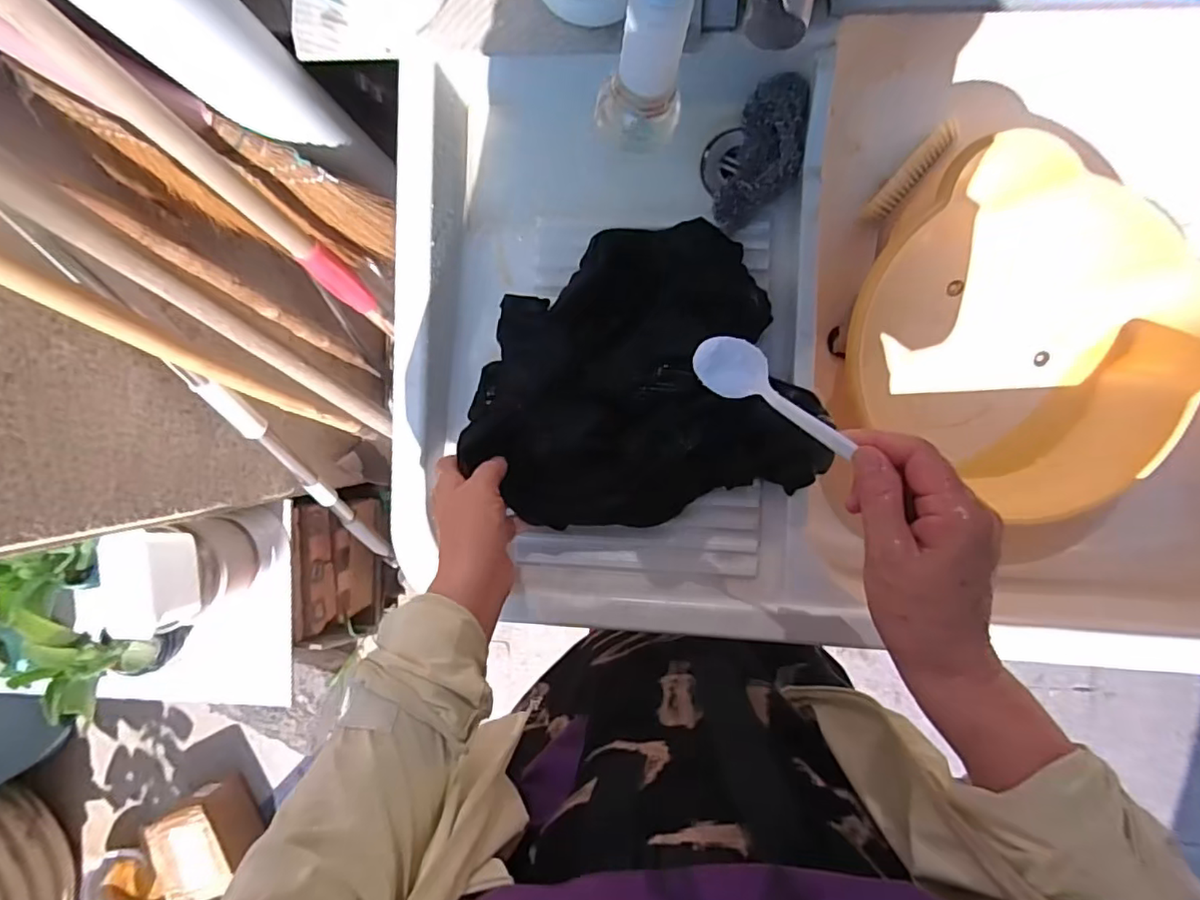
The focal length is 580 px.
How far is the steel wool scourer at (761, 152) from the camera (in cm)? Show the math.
Edges: (788, 71), (734, 233)
Physical size across the line of sight ≈ 14.5 cm
Apparent size = sqrt((788 - 734)^2 + (233 - 71)^2) = 171 px
Depth = focal length * physical size / apparent size = 580 * 14.5 / 171 = 49.2 cm
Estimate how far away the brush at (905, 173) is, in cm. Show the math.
Edges: (956, 124), (866, 222)
Physical size across the line of sight ≈ 13.5 cm
Apparent size = sqrt((956 - 866)^2 + (222 - 124)^2) = 133 px
Depth = focal length * physical size / apparent size = 580 * 13.5 / 133 = 58.9 cm
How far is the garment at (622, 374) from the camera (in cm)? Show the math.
Edges: (457, 453), (832, 453)
Physical size across the line of sight ≈ 32.1 cm
Apparent size = 832 - 457 = 375 px
Depth = focal length * physical size / apparent size = 580 * 32.1 / 375 = 49.6 cm
